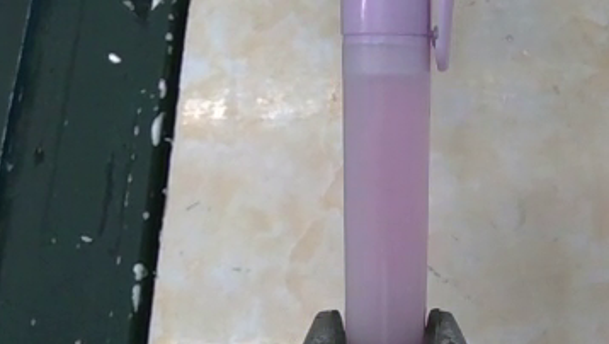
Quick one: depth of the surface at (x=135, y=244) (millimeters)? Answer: The surface at (x=135, y=244) has a depth from the camera of 288 millimetres.
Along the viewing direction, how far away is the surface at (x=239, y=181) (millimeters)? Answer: Seen from the camera, the surface at (x=239, y=181) lies at a depth of 291 millimetres.
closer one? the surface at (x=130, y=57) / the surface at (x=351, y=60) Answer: In this photo, of the surface at (x=130, y=57) and the surface at (x=351, y=60), the one closer to the camera is the surface at (x=351, y=60).
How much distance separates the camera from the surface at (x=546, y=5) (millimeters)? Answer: Measured from the camera, the surface at (x=546, y=5) is 291 millimetres away.
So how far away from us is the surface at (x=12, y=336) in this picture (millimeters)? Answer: From the lens, the surface at (x=12, y=336) is about 284 millimetres away.
